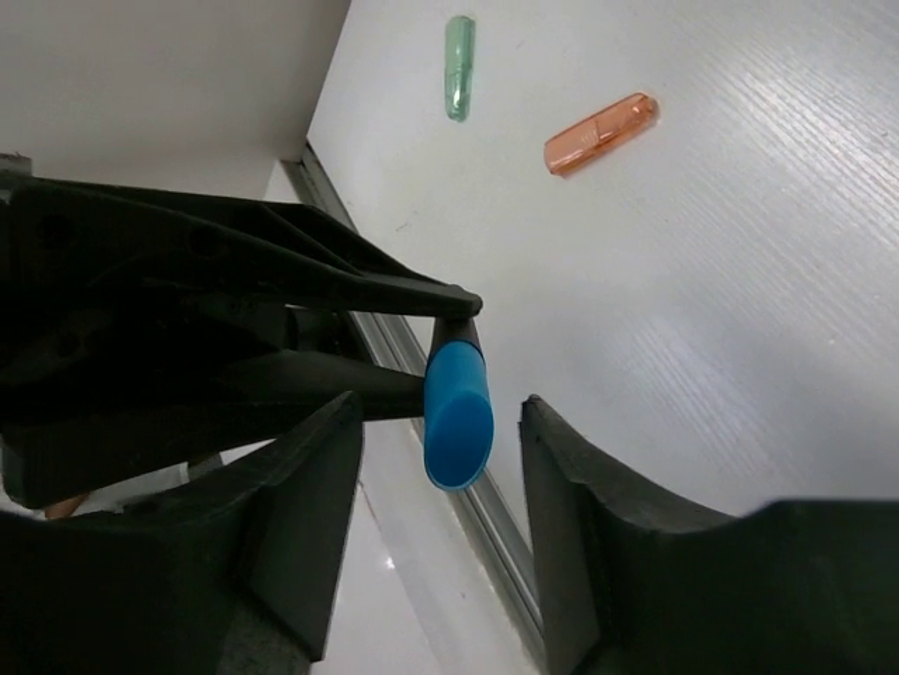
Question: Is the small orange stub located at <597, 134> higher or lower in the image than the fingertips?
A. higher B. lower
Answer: A. higher

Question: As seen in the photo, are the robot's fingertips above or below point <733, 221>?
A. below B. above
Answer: A. below

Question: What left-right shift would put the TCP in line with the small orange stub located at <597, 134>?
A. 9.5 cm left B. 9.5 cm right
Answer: B. 9.5 cm right

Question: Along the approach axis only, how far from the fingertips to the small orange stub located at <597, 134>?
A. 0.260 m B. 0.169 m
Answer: A. 0.260 m

